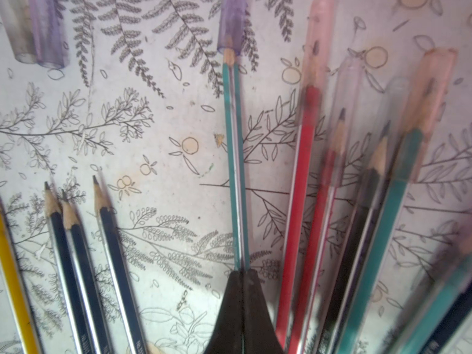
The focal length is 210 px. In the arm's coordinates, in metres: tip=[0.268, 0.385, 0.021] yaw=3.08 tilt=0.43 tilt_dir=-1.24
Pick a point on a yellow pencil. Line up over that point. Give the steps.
Yellow pencil: pixel (29, 329)
Where the gripper would land: (246, 273)
Offset right in the image ≈ -0.138 m
Offset up in the image ≈ -0.049 m
Image right, in the arm's axes = (cos(yaw), sin(yaw)) = (cos(3.08), sin(3.08)) = (-0.998, 0.062)
Image up, in the arm's axes = (-sin(yaw), cos(yaw)) = (-0.062, -0.998)
Move = offset right * image right + offset up * image up = -0.138 * (-0.998, 0.062) + (-0.049) * (-0.062, -0.998) = (0.141, 0.040) m
New position = tip + move = (0.268, 0.385) + (0.141, 0.040) = (0.409, 0.425) m
Length of the move = sqrt(0.141^2 + 0.040^2) = 0.147 m
Lined up to begin with (within 0.02 m)? 0.147 >= 0.02, so no
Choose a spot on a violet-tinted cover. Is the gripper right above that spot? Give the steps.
Violet-tinted cover: pixel (230, 36)
Where the gripper would land: (246, 273)
Offset right in the image ≈ -0.007 m
Offset up in the image ≈ 0.104 m
Image right, in the arm's axes = (cos(yaw), sin(yaw)) = (cos(3.08), sin(3.08)) = (-0.998, 0.062)
Image up, in the arm's axes = (-sin(yaw), cos(yaw)) = (-0.062, -0.998)
Move = offset right * image right + offset up * image up = -0.007 * (-0.998, 0.062) + 0.104 * (-0.062, -0.998) = (0.001, -0.104) m
New position = tip + move = (0.268, 0.385) + (0.001, -0.104) = (0.269, 0.281) m
Length of the move = sqrt(0.001^2 + (-0.104)^2) = 0.104 m
Lined up (within 0.02 m)? 0.104 >= 0.02, so no
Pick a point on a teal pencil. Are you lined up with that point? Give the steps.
Teal pencil: pixel (438, 61)
Where the gripper would land: (246, 273)
Offset right in the image ≈ 0.073 m
Offset up in the image ≈ 0.089 m
Image right, in the arm's axes = (cos(yaw), sin(yaw)) = (cos(3.08), sin(3.08)) = (-0.998, 0.062)
Image up, in the arm's axes = (-sin(yaw), cos(yaw)) = (-0.062, -0.998)
Move = offset right * image right + offset up * image up = 0.073 * (-0.998, 0.062) + 0.089 * (-0.062, -0.998) = (-0.078, -0.084) m
New position = tip + move = (0.268, 0.385) + (-0.078, -0.084) = (0.190, 0.301) m
Length of the move = sqrt((-0.078)^2 + (-0.084)^2) = 0.115 m
Lined up (within 0.02 m)? 0.115 >= 0.02, so no
